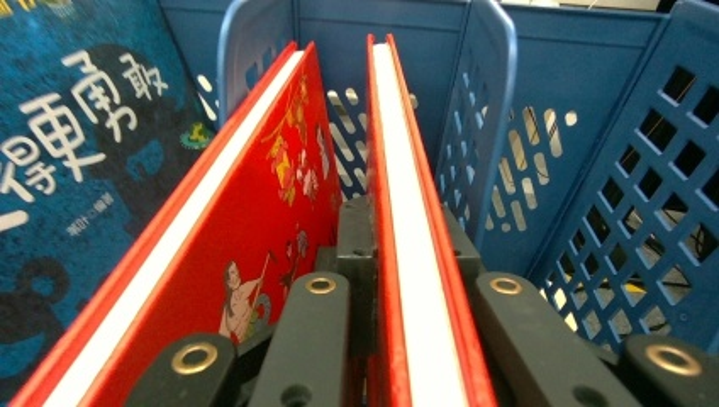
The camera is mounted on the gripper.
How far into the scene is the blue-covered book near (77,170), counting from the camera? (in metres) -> 0.134m
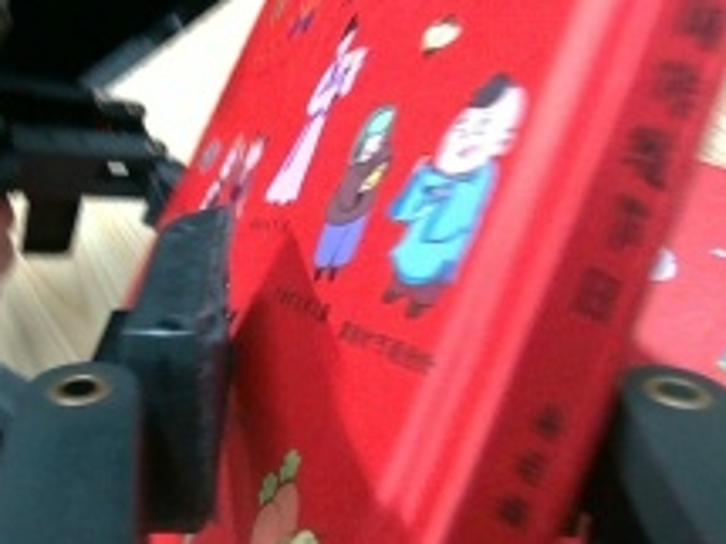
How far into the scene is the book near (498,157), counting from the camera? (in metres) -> 0.067m
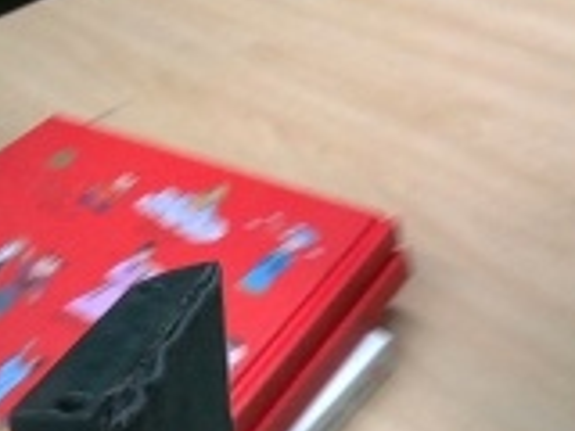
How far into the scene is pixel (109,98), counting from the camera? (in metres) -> 0.430m
